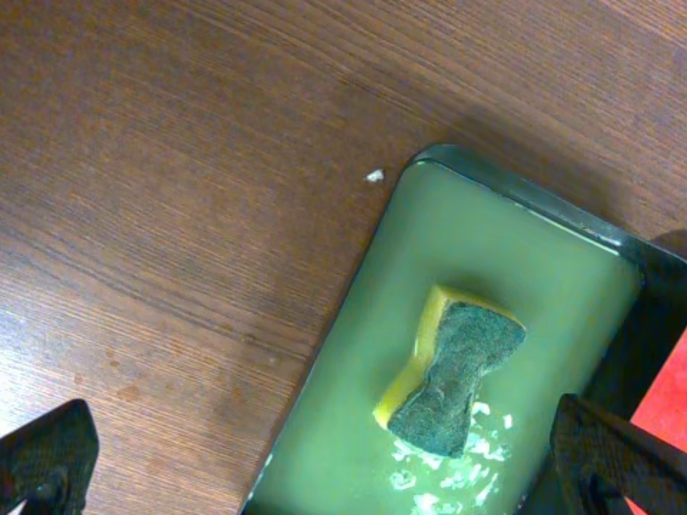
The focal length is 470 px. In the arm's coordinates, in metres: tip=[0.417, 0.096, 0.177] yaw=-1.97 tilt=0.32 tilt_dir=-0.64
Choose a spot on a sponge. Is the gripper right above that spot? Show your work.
Sponge: at (455, 371)
Where the gripper would land: (302, 268)
Error right in the picture ≈ 0.088 m
Error up in the picture ≈ -0.056 m
Picture right, in the arm's axes = (cos(yaw), sin(yaw)) = (cos(-1.97), sin(-1.97)) = (-0.389, -0.921)
Picture up, in the arm's axes = (-sin(yaw), cos(yaw)) = (0.921, -0.389)
Move = error right · picture right + error up · picture up = 0.088 · (-0.389, -0.921) + (-0.056) · (0.921, -0.389) = (-0.086, -0.059) m
Goal = tip + move = (0.417, 0.096) + (-0.086, -0.059) = (0.331, 0.037) m
Length of the move = √((-0.086)² + (-0.059)²) = 0.104 m
Lined up (within 0.02 m)? 0.104 ≥ 0.02, so no
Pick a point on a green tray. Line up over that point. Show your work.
Green tray: at (484, 231)
Where the gripper would land: (302, 268)
Error right in the picture ≈ 0.109 m
Error up in the picture ≈ 0.023 m
Picture right, in the arm's axes = (cos(yaw), sin(yaw)) = (cos(-1.97), sin(-1.97)) = (-0.389, -0.921)
Picture up, in the arm's axes = (-sin(yaw), cos(yaw)) = (0.921, -0.389)
Move = error right · picture right + error up · picture up = 0.109 · (-0.389, -0.921) + 0.023 · (0.921, -0.389) = (-0.021, -0.109) m
Goal = tip + move = (0.417, 0.096) + (-0.021, -0.109) = (0.396, -0.013) m
Length of the move = √((-0.021)² + (-0.109)²) = 0.111 m
Lined up to begin with (within 0.02 m)? 0.111 ≥ 0.02, so no
